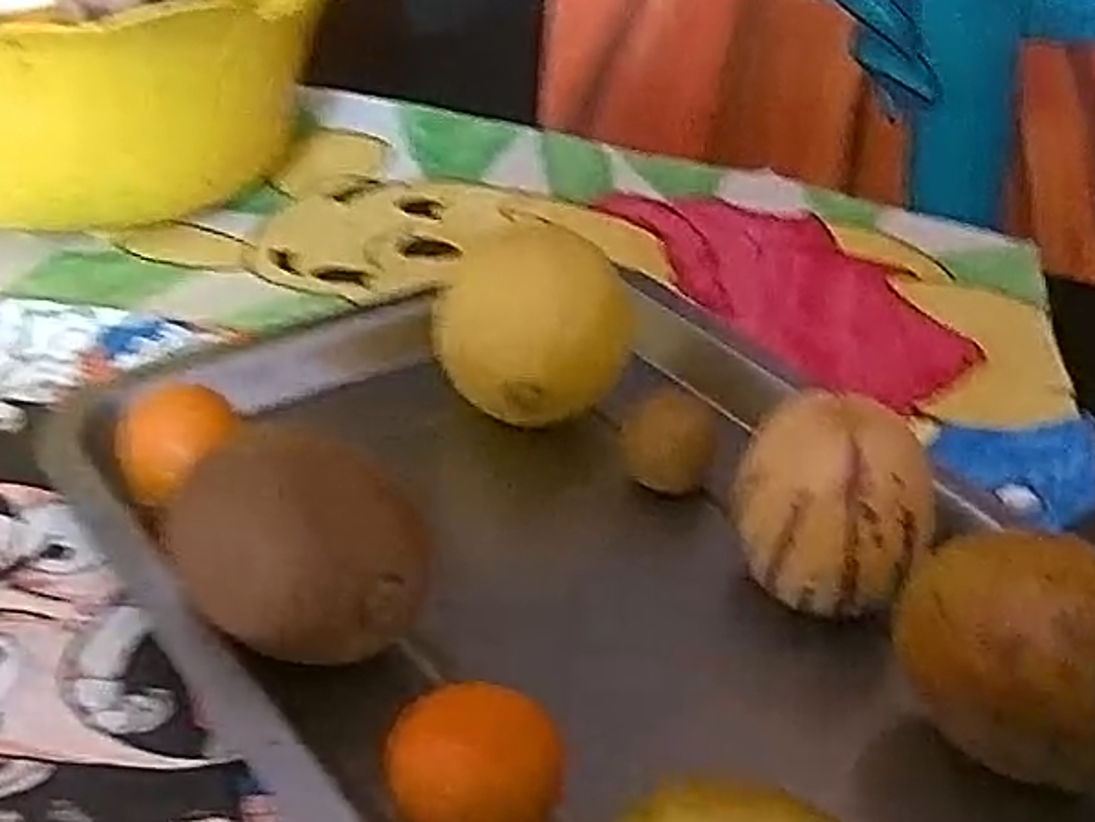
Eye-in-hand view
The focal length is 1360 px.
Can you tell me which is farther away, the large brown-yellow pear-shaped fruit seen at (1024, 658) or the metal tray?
The metal tray, by depth.
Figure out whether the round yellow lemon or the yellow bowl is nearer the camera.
The round yellow lemon is nearer the lens.
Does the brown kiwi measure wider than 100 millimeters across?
Nope
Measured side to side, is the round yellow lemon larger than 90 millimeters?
Nope
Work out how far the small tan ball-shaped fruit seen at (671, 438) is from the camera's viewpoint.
Around 360 millimeters.
